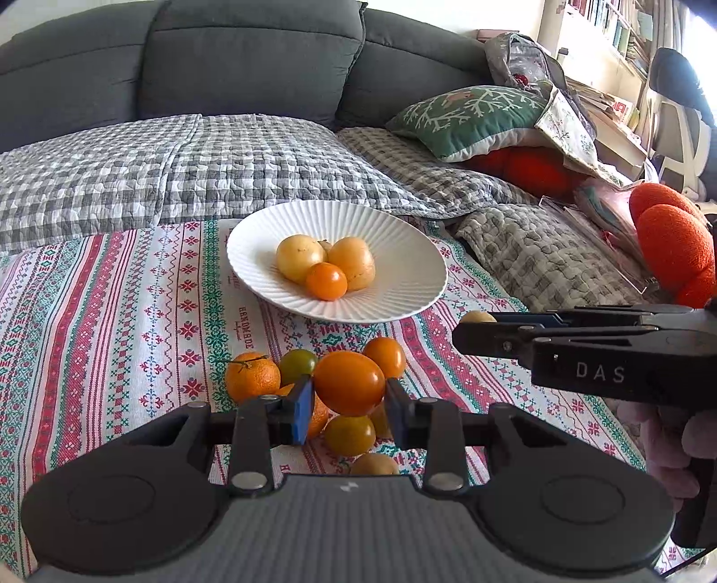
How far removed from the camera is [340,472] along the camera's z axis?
0.189 metres

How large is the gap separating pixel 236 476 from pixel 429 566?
0.043m

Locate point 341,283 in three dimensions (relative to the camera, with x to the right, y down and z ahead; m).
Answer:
(-0.006, -0.020, 0.285)

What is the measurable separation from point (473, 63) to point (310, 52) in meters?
0.523

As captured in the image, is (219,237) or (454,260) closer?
(219,237)

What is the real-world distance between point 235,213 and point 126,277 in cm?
15.8

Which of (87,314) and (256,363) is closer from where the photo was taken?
(256,363)

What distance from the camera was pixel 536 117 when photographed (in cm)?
48.7

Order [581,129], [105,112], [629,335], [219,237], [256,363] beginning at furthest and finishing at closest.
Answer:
[105,112]
[581,129]
[219,237]
[256,363]
[629,335]

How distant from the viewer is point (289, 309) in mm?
236

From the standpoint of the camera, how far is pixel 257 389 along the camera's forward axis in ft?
0.669

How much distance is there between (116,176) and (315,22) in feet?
2.307

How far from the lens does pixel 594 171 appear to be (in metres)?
0.465

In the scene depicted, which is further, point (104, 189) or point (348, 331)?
point (104, 189)

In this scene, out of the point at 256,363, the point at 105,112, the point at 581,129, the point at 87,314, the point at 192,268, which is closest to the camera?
the point at 256,363

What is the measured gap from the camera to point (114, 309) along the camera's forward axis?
249 millimetres

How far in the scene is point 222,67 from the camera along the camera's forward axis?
0.642 meters

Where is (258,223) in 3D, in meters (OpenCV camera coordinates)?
(-0.095, -0.088, 0.337)

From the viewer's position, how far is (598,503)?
0.041 meters

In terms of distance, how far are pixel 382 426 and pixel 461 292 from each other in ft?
0.698

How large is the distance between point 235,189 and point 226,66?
556mm

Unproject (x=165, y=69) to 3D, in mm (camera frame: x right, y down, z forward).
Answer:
(-477, -618, 607)

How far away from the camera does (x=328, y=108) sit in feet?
2.597
